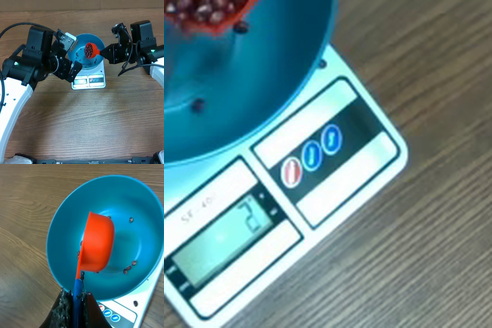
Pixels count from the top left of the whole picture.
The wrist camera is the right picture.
> In terms of depth, which comes first from the camera: the point at (231, 325) or the point at (222, 19)?
the point at (222, 19)
> Where along the depth axis is the point at (454, 186), counting from the camera?
about 376mm
> From the point at (272, 56), how far is the point at (262, 315)?
about 137mm
> Tell me the distance between the camera and the point at (180, 104).
about 309mm
> What's the camera's distance to the point at (272, 56)?
about 307mm
> From this vantage point, how far off is the point at (216, 227)?
about 319mm
